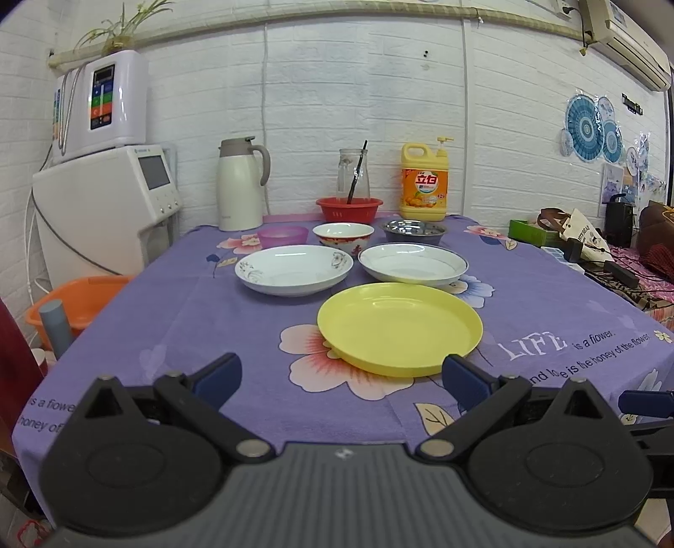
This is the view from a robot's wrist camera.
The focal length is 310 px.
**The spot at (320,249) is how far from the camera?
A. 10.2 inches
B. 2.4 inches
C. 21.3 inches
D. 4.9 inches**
C

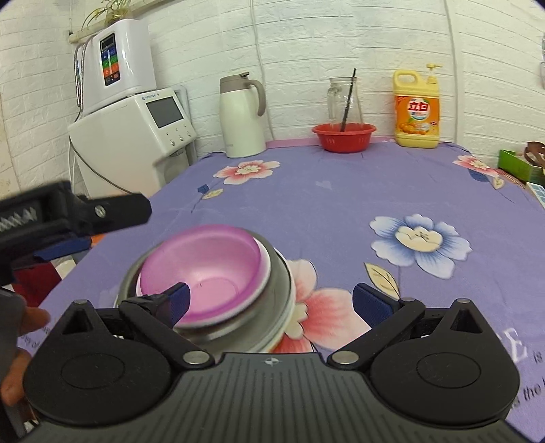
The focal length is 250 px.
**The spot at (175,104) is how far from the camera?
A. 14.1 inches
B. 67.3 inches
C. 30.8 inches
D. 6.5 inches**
C

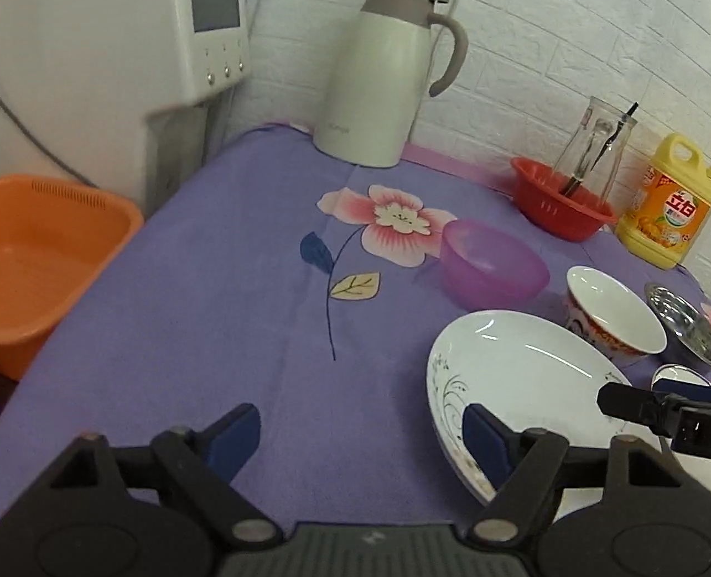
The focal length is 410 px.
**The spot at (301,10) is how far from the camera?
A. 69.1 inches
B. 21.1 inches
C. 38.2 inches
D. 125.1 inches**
B

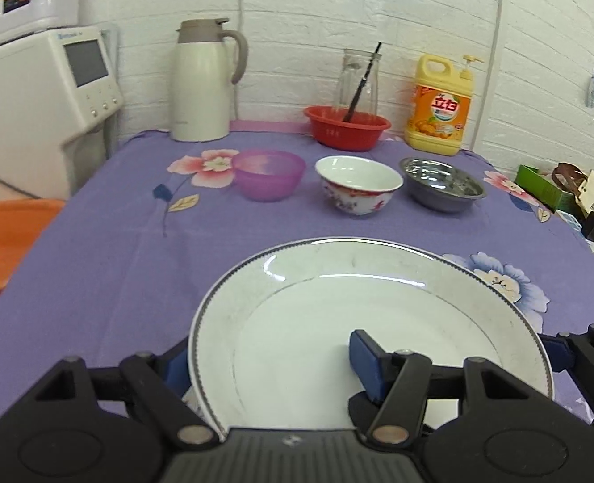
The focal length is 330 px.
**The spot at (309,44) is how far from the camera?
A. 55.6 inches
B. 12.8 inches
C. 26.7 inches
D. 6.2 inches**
C

